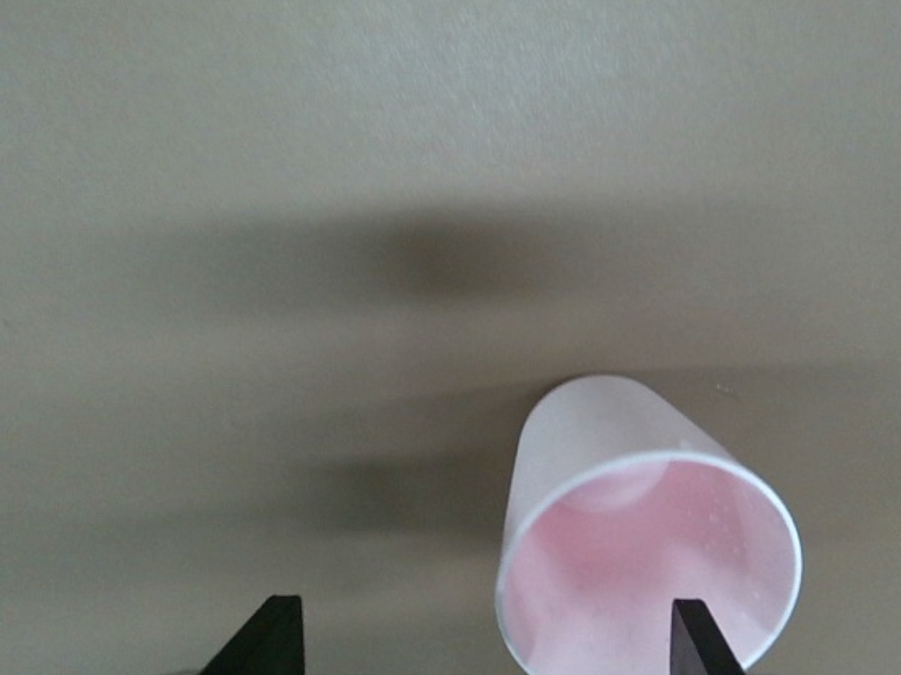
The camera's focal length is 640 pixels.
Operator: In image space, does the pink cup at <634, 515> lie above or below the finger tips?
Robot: above
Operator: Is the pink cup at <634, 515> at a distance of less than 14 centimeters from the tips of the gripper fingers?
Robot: yes
